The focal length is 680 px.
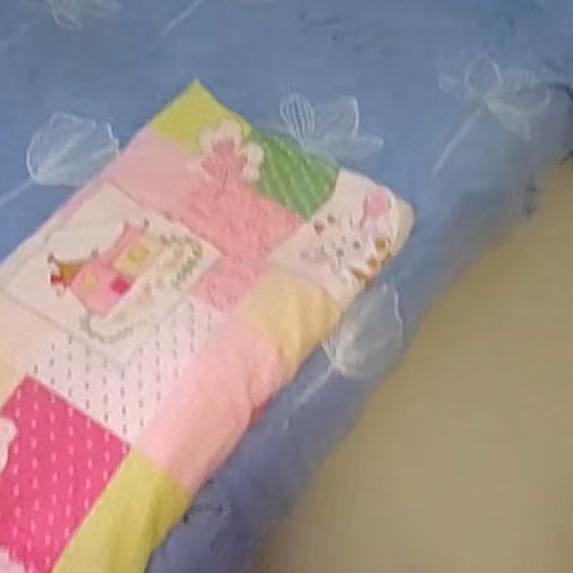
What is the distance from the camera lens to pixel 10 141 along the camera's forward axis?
3.978 ft

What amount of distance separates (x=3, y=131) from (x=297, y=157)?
530 millimetres

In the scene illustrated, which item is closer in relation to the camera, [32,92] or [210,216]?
[210,216]

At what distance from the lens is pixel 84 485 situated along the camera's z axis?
33.31 inches

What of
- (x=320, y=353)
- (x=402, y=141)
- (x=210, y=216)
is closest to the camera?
(x=320, y=353)

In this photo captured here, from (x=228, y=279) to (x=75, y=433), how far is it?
312mm

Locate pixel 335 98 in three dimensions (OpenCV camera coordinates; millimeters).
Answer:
(86, -333, 1261)

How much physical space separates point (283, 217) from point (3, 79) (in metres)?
0.631

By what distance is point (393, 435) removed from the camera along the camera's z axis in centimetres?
164.6

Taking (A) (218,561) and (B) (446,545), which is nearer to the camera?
(A) (218,561)

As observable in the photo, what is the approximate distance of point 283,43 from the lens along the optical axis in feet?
4.421

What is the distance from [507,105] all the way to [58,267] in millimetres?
816

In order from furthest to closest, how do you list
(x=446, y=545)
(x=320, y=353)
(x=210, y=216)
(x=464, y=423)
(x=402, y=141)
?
(x=464, y=423), (x=446, y=545), (x=402, y=141), (x=210, y=216), (x=320, y=353)

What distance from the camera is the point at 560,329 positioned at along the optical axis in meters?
1.709

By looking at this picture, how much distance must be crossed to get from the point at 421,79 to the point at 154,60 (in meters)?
0.501

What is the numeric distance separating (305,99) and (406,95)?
18.2 cm

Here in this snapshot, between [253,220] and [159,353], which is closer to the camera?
[159,353]

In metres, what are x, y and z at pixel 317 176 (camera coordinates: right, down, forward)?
(0.050, -0.179, 1.152)

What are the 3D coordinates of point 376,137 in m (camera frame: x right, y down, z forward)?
(0.153, -0.251, 1.197)

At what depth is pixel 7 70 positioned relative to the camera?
1.319 m

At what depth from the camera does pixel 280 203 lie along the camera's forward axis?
3.652 ft

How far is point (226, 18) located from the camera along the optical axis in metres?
1.376

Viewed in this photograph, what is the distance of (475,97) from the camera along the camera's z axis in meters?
1.255
